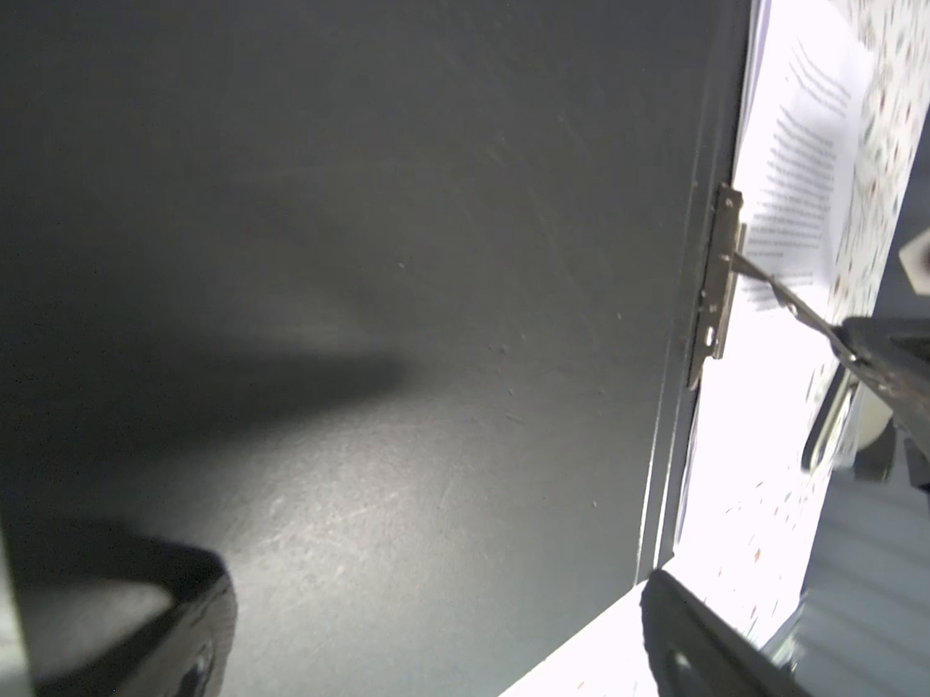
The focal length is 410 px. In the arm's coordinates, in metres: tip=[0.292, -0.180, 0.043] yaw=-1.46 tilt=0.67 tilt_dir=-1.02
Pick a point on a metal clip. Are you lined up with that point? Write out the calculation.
Metal clip: at (716, 295)
Going straight down, the gripper lands at: (372, 533)
Error right in the picture ~ 0.209 m
Error up in the picture ~ 0.055 m
Picture right, in the arm's axes = (cos(yaw), sin(yaw)) = (cos(-1.46), sin(-1.46)) = (0.111, -0.994)
Picture up, in the arm's axes = (-sin(yaw), cos(yaw)) = (0.994, 0.111)
Move = error right * picture right + error up * picture up = 0.209 * (0.111, -0.994) + 0.055 * (0.994, 0.111) = (0.078, -0.202) m
New position = tip + move = (0.292, -0.180) + (0.078, -0.202) = (0.370, -0.382) m
Length of the move = sqrt(0.078**2 + (-0.202)**2) = 0.217 m
Lined up (within 0.02 m)? 0.217 >= 0.02, so no
